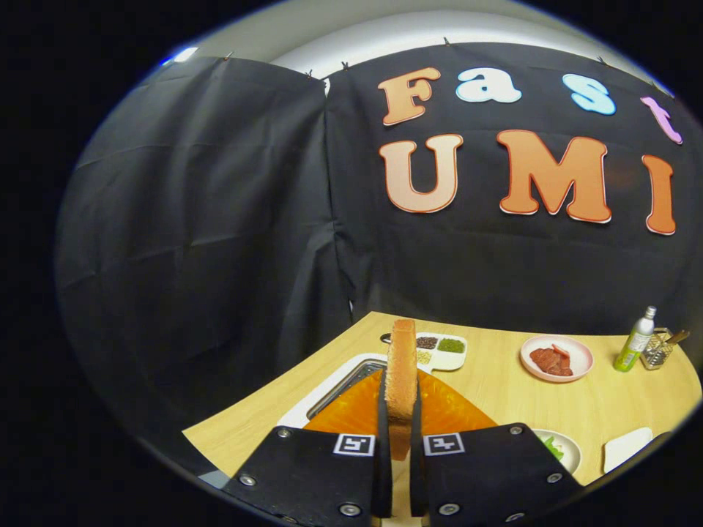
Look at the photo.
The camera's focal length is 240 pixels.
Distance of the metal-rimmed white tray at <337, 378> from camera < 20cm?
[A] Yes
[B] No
B
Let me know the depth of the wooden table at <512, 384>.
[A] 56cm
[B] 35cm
B
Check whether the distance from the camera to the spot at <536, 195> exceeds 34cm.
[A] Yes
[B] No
A
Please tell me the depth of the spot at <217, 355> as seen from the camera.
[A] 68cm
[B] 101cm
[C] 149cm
A
